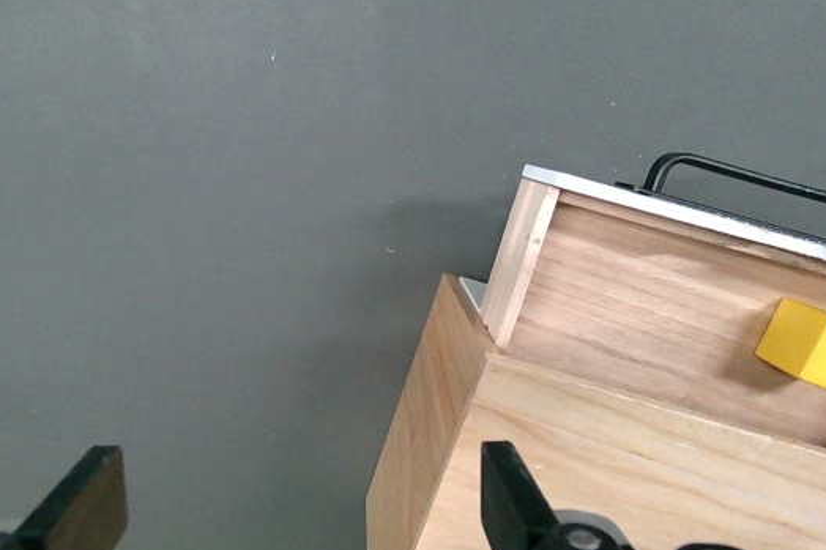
how much further forward from the gripper tips to the black bar handle seen at x=662, y=166
[m] Use a full sentence. Answer: Counting only the direction the gripper points, the black bar handle seen at x=662, y=166 is ahead of the jaw tips by 0.26 m.
in my own camera frame should I move up or down so I'm pointing straight at the black bar handle seen at x=662, y=166
Use a full sentence. Answer: To be aimed dead at the black bar handle seen at x=662, y=166, I should move in my camera view up.
To center the gripper on the yellow block seen at x=803, y=341, go left or right? Use a full sentence. Answer: With the gripper as reference, the yellow block seen at x=803, y=341 sits to the right.
Measured only along the gripper's pointing direction, how far away from the fingertips is the yellow block seen at x=803, y=341 in m? Use a full sentence. Answer: Ignoring sideways offset, the yellow block seen at x=803, y=341 is ahead of the fingertips along the approach axis by 0.24 m.
How far apart sideways are the gripper tips and the black bar handle seen at x=662, y=166, and in what direction in m? Use a full sentence. Answer: With respect to the gripper tips, the lateral displacement of the black bar handle seen at x=662, y=166 is 0.23 m to the right.
